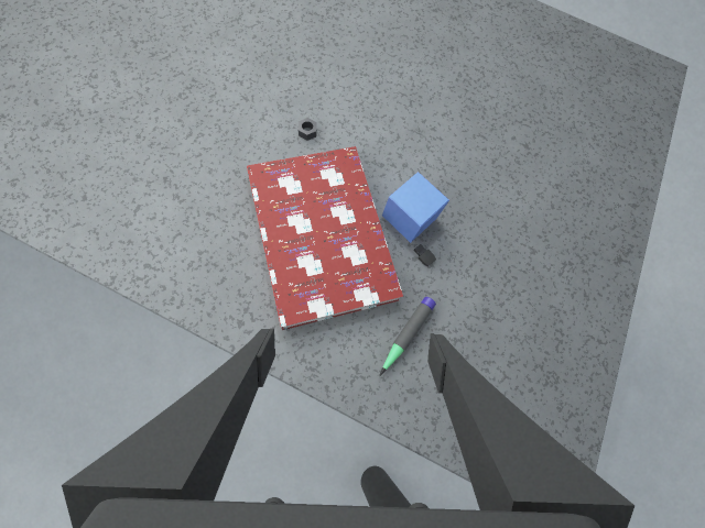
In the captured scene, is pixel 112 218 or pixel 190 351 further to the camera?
pixel 190 351

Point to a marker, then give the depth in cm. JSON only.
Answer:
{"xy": [409, 331], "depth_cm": 43.5}

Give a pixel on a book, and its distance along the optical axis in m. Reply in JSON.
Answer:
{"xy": [322, 237], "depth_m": 0.454}

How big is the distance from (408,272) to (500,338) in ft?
0.466

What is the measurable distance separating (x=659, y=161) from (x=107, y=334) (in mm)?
1516

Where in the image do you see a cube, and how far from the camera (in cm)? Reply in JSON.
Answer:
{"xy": [414, 207], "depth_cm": 44.5}

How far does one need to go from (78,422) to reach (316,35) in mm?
1299

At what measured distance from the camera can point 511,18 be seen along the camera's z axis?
644mm

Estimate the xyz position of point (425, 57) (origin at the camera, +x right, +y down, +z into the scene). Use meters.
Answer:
(0.120, -0.338, 0.597)

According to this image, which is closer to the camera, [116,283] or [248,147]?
[116,283]

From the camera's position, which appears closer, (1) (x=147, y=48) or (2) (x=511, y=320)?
(2) (x=511, y=320)

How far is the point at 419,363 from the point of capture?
440 mm

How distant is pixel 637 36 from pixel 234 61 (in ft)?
7.700

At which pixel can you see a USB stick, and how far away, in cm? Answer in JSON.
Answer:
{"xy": [424, 255], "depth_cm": 47.8}

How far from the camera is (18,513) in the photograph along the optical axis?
3.452ft

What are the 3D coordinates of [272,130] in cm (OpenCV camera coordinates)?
(-11.5, -19.3, 52.6)

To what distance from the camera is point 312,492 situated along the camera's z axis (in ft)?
3.723

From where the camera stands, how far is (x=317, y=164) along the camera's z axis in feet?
1.594

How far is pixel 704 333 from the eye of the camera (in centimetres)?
142.2

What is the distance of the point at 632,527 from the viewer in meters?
1.184

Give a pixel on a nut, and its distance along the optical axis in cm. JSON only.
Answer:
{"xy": [307, 124], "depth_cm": 52.7}

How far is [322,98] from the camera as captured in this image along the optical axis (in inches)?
21.73
